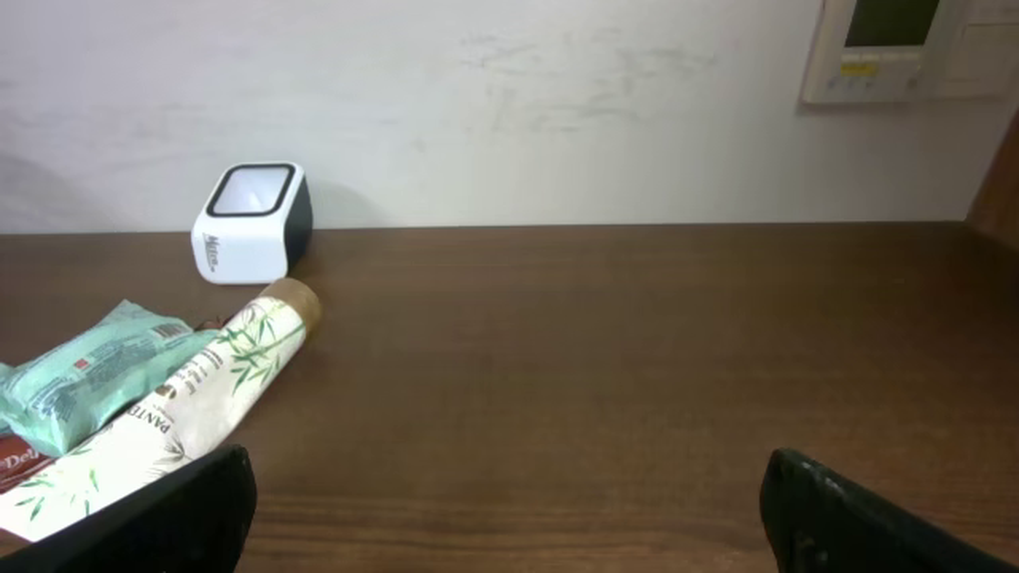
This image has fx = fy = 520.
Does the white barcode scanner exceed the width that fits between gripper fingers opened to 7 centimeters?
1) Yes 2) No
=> 1
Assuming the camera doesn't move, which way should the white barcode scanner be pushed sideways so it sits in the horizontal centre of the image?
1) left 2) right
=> 2
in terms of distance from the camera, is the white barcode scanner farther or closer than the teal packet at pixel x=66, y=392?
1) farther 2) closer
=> 1
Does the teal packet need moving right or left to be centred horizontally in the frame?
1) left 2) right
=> 2
